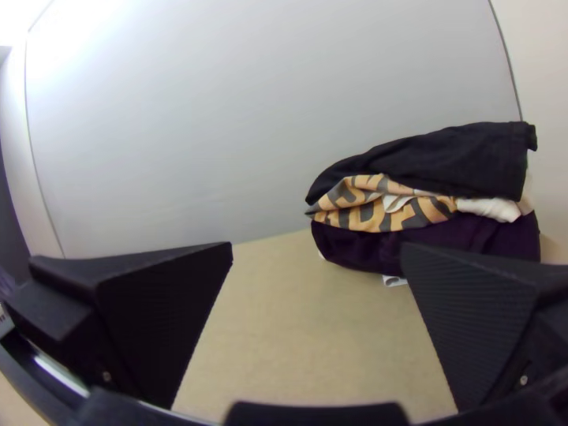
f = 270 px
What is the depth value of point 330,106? 0.602 meters.
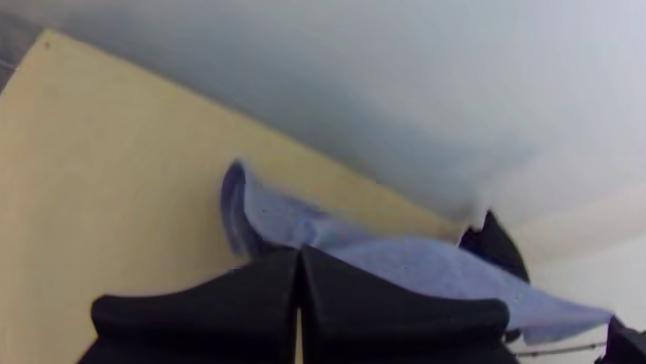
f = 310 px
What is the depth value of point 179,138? 0.387 meters.
